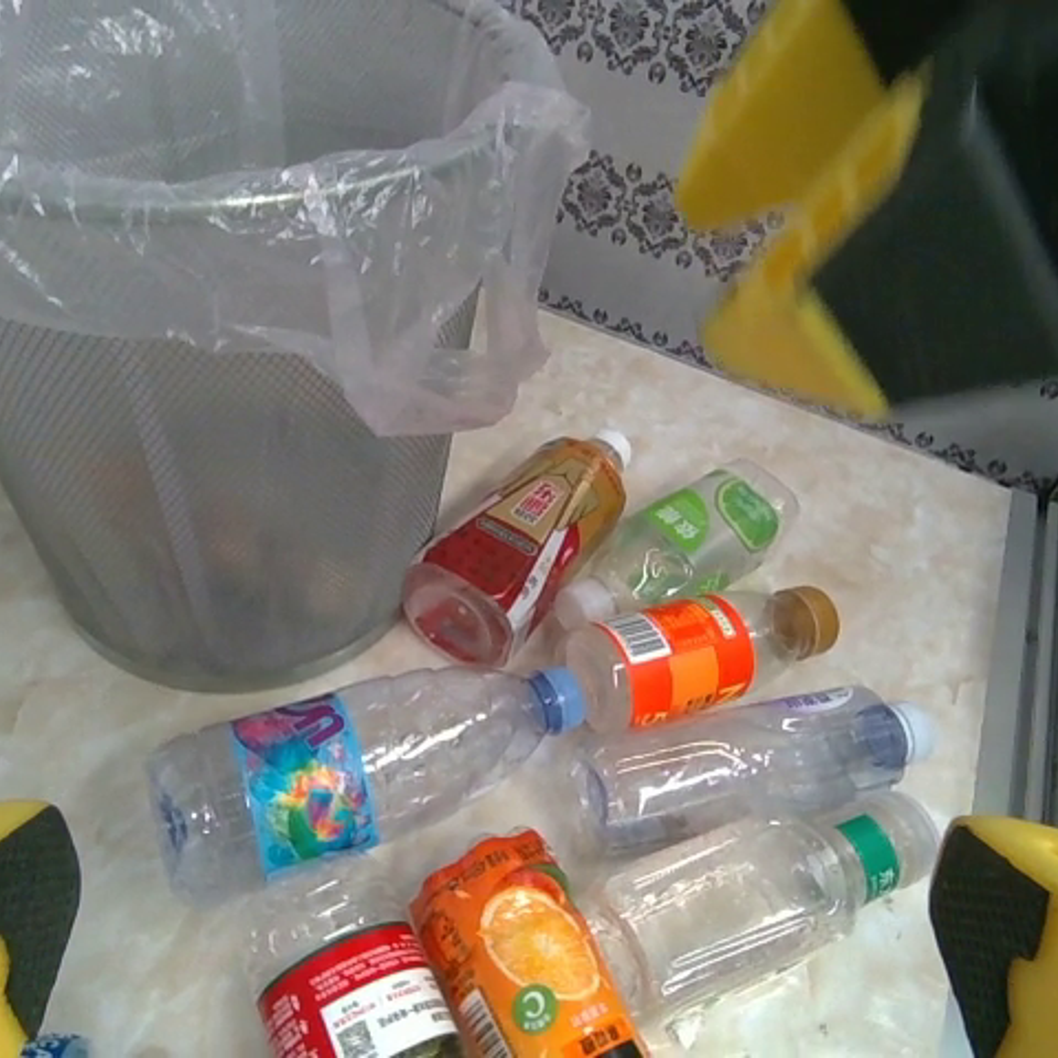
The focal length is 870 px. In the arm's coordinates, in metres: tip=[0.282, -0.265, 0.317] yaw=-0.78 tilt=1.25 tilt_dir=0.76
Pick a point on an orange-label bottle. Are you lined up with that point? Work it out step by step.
Orange-label bottle: at (514, 953)
Where the gripper would land, going straight down: below the image
Error right in the image ≈ 0.032 m
Error up in the image ≈ 0.077 m
Image right, in the arm's axes = (cos(yaw), sin(yaw)) = (cos(-0.78), sin(-0.78)) = (0.711, -0.703)
Image up, in the arm's axes = (-sin(yaw), cos(yaw)) = (0.703, 0.711)
Move = error right × image right + error up × image up = 0.032 × (0.711, -0.703) + 0.077 × (0.703, 0.711) = (0.077, 0.032) m
New position = tip + move = (0.282, -0.265) + (0.077, 0.032) = (0.359, -0.233) m
Length of the move = √(0.077² + 0.032²) = 0.083 m
Lined up (within 0.02 m)? 0.083 ≥ 0.02, so no
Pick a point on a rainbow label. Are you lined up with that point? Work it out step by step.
Rainbow label: at (298, 750)
Where the gripper would land, going straight down: below the image
Error right in the image ≈ -0.056 m
Error up in the image ≈ 0.147 m
Image right, in the arm's axes = (cos(yaw), sin(yaw)) = (cos(-0.78), sin(-0.78)) = (0.711, -0.703)
Image up, in the arm's axes = (-sin(yaw), cos(yaw)) = (0.703, 0.711)
Move = error right × image right + error up × image up = -0.056 × (0.711, -0.703) + 0.147 × (0.703, 0.711) = (0.064, 0.144) m
New position = tip + move = (0.282, -0.265) + (0.064, 0.144) = (0.346, -0.121) m
Length of the move = √(0.064² + 0.144²) = 0.158 m
Lined up (within 0.02 m)? 0.158 ≥ 0.02, so no
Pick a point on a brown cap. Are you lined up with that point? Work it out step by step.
Brown cap: at (803, 611)
Where the gripper would land, going straight down: below the image
Error right in the image ≈ 0.195 m
Error up in the image ≈ 0.270 m
Image right, in the arm's axes = (cos(yaw), sin(yaw)) = (cos(-0.78), sin(-0.78)) = (0.711, -0.703)
Image up, in the arm's axes = (-sin(yaw), cos(yaw)) = (0.703, 0.711)
Move = error right × image right + error up × image up = 0.195 × (0.711, -0.703) + 0.270 × (0.703, 0.711) = (0.328, 0.055) m
New position = tip + move = (0.282, -0.265) + (0.328, 0.055) = (0.610, -0.210) m
Length of the move = √(0.328² + 0.055²) = 0.333 m
Lined up (within 0.02 m)? 0.333 ≥ 0.02, so no
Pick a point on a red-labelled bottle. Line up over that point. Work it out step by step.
Red-labelled bottle: at (483, 585)
Where the gripper would land, going straight down: below the image
Error right in the image ≈ 0.016 m
Error up in the image ≈ 0.248 m
Image right, in the arm's axes = (cos(yaw), sin(yaw)) = (cos(-0.78), sin(-0.78)) = (0.711, -0.703)
Image up, in the arm's axes = (-sin(yaw), cos(yaw)) = (0.703, 0.711)
Move = error right × image right + error up × image up = 0.016 × (0.711, -0.703) + 0.248 × (0.703, 0.711) = (0.186, 0.165) m
New position = tip + move = (0.282, -0.265) + (0.186, 0.165) = (0.468, -0.100) m
Length of the move = √(0.186² + 0.165²) = 0.249 m
Lined up already (within 0.02 m)? 0.249 ≥ 0.02, so no
